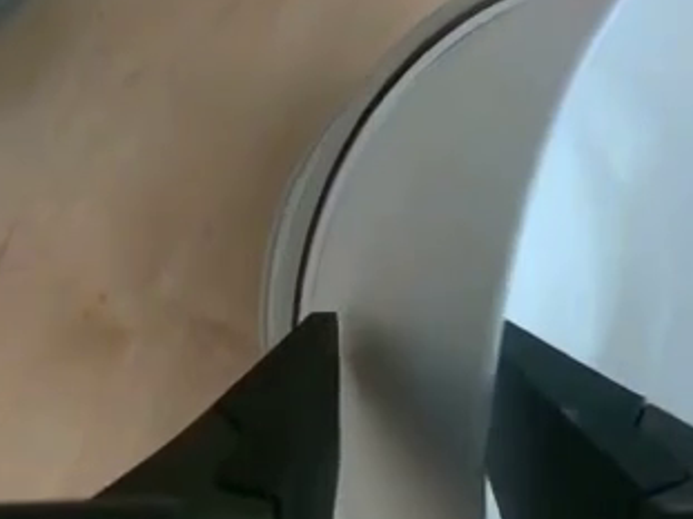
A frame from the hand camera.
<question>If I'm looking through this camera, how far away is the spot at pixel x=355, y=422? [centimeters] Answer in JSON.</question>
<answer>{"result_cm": 11.3}</answer>
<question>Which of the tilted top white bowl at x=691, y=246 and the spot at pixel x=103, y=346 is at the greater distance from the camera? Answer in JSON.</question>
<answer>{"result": "spot at pixel x=103, y=346"}</answer>
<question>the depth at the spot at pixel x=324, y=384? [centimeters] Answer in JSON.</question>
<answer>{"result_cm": 8.3}</answer>
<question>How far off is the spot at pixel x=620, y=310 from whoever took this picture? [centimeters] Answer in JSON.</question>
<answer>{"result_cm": 17.6}</answer>
